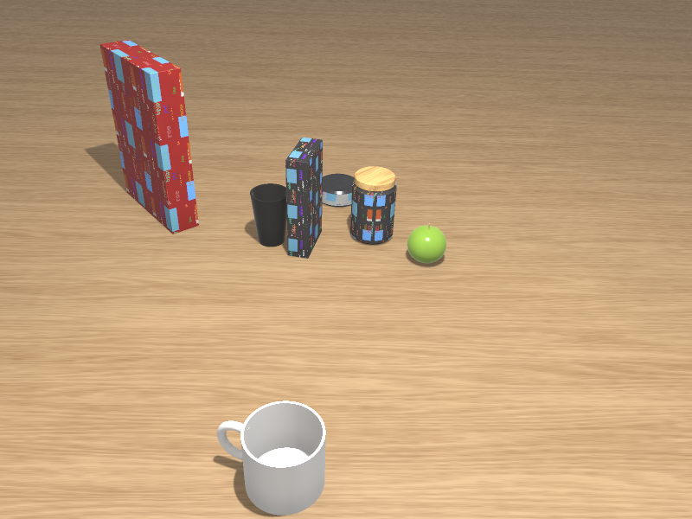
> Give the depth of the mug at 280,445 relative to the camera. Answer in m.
0.744
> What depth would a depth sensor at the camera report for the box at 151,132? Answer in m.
1.050
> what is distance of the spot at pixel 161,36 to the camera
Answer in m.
2.208
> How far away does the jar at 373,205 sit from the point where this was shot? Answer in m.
1.079
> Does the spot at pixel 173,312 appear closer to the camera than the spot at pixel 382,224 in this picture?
yes
